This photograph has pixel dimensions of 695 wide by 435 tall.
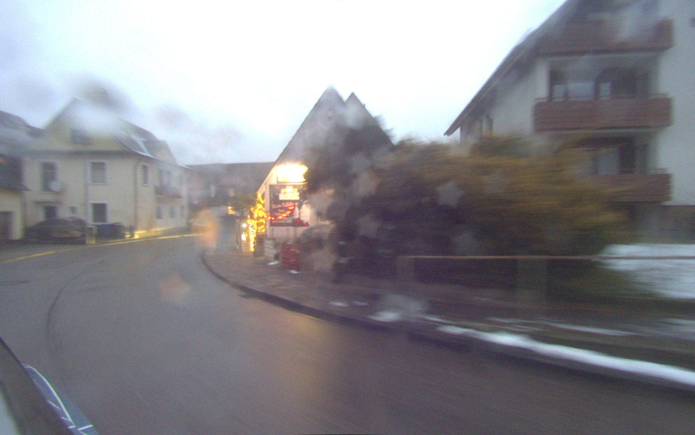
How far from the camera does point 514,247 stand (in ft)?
19.9

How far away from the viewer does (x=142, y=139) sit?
115ft

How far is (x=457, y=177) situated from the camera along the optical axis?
611cm

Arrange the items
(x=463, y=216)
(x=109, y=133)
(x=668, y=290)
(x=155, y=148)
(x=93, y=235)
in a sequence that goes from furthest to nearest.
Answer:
(x=155, y=148)
(x=109, y=133)
(x=93, y=235)
(x=463, y=216)
(x=668, y=290)

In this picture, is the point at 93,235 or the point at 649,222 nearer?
the point at 649,222

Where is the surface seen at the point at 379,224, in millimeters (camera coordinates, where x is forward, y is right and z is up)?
(7744, 795, -181)

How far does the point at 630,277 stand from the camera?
5.49m

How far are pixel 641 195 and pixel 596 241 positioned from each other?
84cm

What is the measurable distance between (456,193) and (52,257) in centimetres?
1680

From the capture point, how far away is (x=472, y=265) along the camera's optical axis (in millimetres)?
6545

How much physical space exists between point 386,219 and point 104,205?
2927 centimetres

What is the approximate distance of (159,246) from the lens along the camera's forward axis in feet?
72.3

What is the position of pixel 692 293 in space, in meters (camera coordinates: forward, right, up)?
(4.81, 4.66, -1.00)

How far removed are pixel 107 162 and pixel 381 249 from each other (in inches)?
1165

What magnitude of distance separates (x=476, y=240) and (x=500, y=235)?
0.50 metres

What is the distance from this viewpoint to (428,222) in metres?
6.93

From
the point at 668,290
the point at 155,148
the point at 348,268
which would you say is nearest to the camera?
the point at 668,290

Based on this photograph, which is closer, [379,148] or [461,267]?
[461,267]

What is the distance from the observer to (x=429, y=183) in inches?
255

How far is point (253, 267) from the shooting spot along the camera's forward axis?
1169 cm

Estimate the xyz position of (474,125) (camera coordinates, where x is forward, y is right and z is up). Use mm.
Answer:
(6736, 2457, 1640)

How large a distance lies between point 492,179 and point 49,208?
35019mm

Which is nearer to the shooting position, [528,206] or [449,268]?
[528,206]
